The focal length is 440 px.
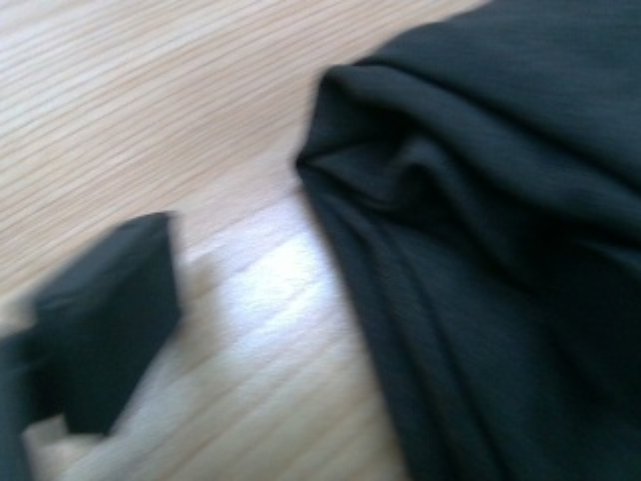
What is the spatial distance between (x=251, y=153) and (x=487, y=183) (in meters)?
0.062

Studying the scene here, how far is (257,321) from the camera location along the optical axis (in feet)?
0.341

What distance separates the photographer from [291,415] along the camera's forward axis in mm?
97

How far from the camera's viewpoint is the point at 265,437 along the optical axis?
0.096 meters

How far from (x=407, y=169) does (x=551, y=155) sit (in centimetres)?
3.1

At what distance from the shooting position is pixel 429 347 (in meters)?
0.088

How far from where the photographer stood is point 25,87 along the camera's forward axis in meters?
0.126

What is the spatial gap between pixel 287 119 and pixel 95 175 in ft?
0.175

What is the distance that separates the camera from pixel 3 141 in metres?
0.121

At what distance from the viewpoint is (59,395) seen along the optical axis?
0.197 ft

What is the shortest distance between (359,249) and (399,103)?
34mm

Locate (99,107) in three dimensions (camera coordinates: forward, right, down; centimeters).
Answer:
(12.4, -6.2, -3.8)

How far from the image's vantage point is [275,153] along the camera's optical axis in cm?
11.8

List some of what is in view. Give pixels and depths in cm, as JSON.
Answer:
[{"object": "cloth", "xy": [549, 231], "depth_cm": 8.9}]

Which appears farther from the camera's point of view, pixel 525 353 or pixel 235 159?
pixel 235 159

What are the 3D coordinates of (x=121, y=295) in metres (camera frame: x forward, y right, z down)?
(0.068, -0.031, 0.009)

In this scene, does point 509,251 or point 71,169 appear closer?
point 509,251

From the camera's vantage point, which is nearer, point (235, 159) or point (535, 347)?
point (535, 347)
